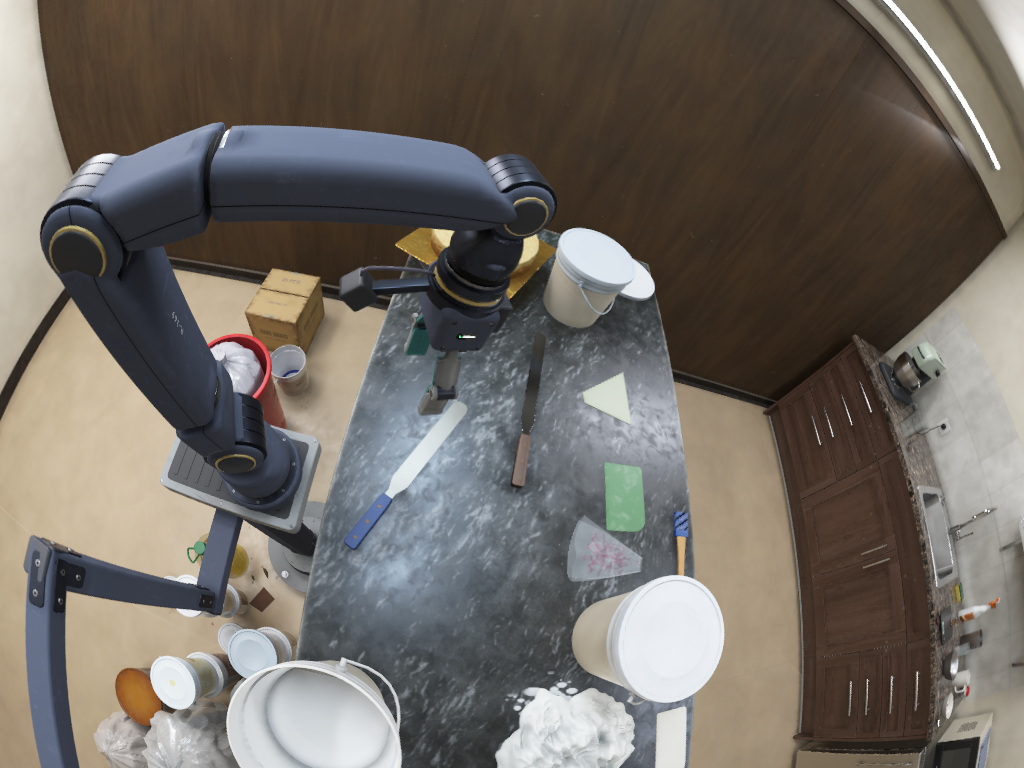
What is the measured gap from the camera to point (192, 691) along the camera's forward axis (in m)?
0.594

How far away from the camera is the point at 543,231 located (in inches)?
48.14

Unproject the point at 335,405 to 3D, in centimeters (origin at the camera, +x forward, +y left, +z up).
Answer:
(163.6, 77.9, -9.5)

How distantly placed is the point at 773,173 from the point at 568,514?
1488 millimetres

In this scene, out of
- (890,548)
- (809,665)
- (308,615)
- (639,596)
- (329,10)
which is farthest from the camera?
(809,665)

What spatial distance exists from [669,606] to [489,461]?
423mm

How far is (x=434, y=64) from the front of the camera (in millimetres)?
1010

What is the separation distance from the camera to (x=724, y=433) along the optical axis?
2195 mm

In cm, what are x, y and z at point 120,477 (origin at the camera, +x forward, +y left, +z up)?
(111.2, 173.3, -41.4)

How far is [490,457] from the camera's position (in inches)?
30.01

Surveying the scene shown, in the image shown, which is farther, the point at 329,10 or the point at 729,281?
the point at 729,281

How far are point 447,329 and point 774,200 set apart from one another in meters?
1.649

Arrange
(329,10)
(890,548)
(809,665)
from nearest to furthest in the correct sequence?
(329,10) → (890,548) → (809,665)

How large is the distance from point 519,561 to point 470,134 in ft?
4.455

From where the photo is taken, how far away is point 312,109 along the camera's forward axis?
1120 mm

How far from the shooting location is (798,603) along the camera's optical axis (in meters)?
1.678

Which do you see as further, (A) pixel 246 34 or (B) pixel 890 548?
(B) pixel 890 548

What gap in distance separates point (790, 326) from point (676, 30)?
1.664 metres

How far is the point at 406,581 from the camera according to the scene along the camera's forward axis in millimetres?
595

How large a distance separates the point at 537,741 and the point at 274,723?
41.2 cm

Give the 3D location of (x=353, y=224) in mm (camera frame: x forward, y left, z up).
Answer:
(1590, 712, 716)

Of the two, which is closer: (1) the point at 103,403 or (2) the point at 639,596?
(2) the point at 639,596

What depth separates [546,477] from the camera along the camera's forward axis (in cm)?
77.1
